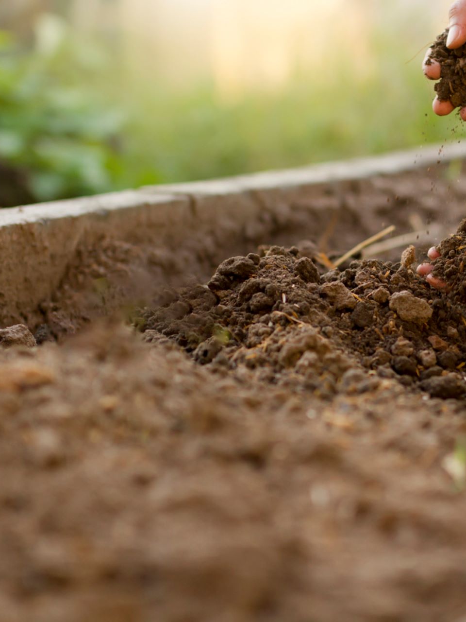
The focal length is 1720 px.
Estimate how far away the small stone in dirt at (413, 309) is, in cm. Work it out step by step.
Endpoints: (389, 297), (430, 318)
Real span: about 3.6 cm
Span in the image = sqrt((430 - 389)^2 + (318 - 297)^2) = 46 px
Depth = focal length * real span / span in the image = 1720 * 3.6 / 46 = 134.6 cm
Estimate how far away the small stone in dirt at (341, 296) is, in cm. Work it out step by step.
Endpoints: (324, 283), (353, 309)
Real span: about 3.1 cm
Span in the image = sqrt((353 - 324)^2 + (309 - 283)^2) = 39 px
Depth = focal length * real span / span in the image = 1720 * 3.1 / 39 = 136.7 cm
